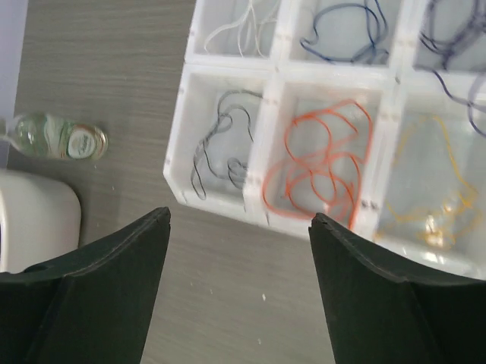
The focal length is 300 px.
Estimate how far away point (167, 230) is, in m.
0.148
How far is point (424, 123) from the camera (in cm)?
33.5
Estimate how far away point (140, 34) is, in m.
0.486
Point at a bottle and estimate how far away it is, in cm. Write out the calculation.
Position in the image: (38, 134)
Endpoints: (51, 158), (55, 116)
Size in pixels = √((55 − 51)² + (158 − 116)²) = 42 px
Physical size ≈ 6.0 cm
Distance = focal length × physical size ÷ size in pixels = 300 × 6.0 ÷ 42 = 42.9 cm
